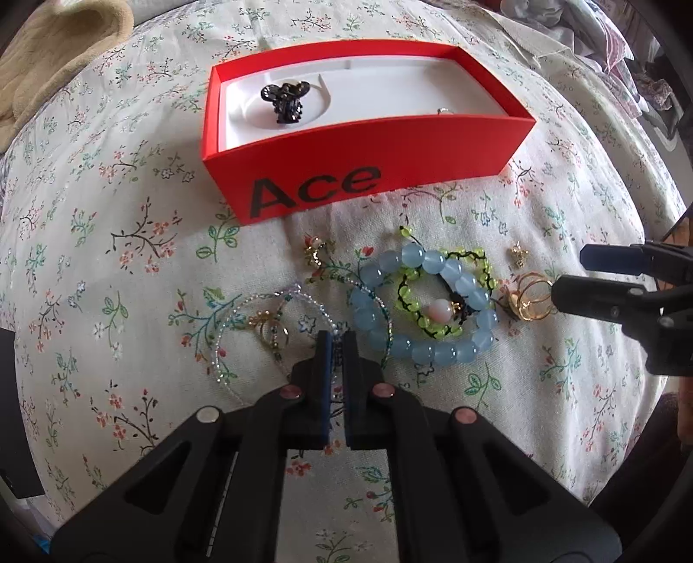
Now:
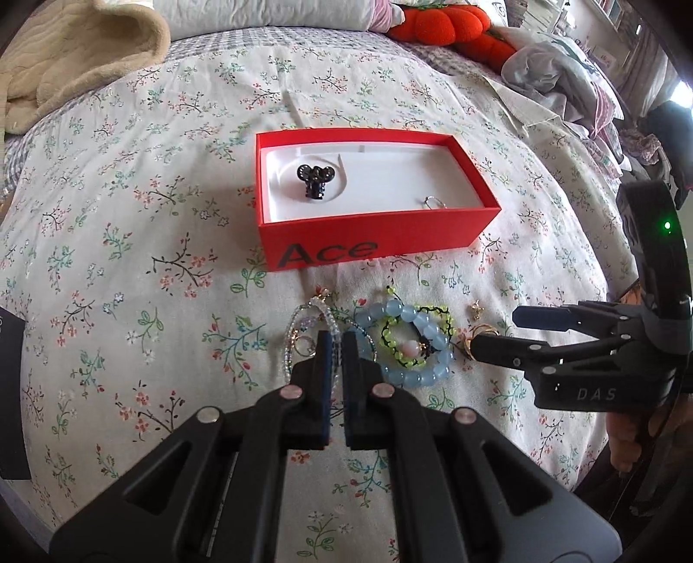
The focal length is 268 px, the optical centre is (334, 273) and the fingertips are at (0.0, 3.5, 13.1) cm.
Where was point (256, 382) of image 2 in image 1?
[234, 372]
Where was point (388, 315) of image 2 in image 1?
[405, 266]
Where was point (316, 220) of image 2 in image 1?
[286, 136]
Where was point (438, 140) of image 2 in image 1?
[442, 51]
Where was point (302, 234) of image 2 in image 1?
[270, 163]
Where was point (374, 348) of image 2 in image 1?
[388, 314]
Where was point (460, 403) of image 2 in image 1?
[506, 382]
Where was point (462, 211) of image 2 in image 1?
[490, 119]
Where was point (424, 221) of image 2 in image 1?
[441, 132]
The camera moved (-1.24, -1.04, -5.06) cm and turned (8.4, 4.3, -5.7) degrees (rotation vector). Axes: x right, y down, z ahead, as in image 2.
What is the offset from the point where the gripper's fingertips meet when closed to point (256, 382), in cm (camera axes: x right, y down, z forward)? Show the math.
Match in image 1: (234, 372)
Lens distortion: noticeable, but triangulation still works here
Without the rotation = (234, 372) rotated by (-8.4, -4.3, 5.7) degrees = (190, 411)
Disparity in x = 190 - 256 = -66 px
Pixels from centre = 190 - 334 = -144 px
Depth = (focal length · move right - pixels from centre · move ahead) / disparity = (268 · (-1.24) - (-144) · (-5.06)) / (-66) = (-332.32 - 728.64) / (-66) = -1060.96 / (-66) = 16.1 cm
Right of the camera ≈ -5.2 cm
Down from the camera ≈ 7.2 cm
From the fingertips = (right, down, depth) - fingertips = (-5.2, 7.2, 16.1) - (0.0, 3.5, 13.1) = (-5.2, 3.7, 3.0) cm
Between the fingers? no
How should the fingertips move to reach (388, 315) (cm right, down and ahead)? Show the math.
Match in image 1: (405, 266)
Lens distortion: small
Without the rotation = (405, 266) rotated by (-8.4, -4.3, 5.7) degrees = (383, 311)
Disparity in x = 383 - 388 = -5 px, too small to triangulate
Depth ≈ 18.0 cm
Right of the camera = (x - centre x) · depth / focal length = (388 - 334) · 18.0 / 268 = 3.6 cm
Down from the camera = (y - centre y) · depth / focal length = (315 - 273) · 18.0 / 268 = 2.8 cm
From the fingertips = (right, down, depth) - fingertips = (3.6, 2.8, 18.0) - (0.0, 3.5, 13.1) = (3.6, -0.7, 4.9) cm
Between the fingers? no
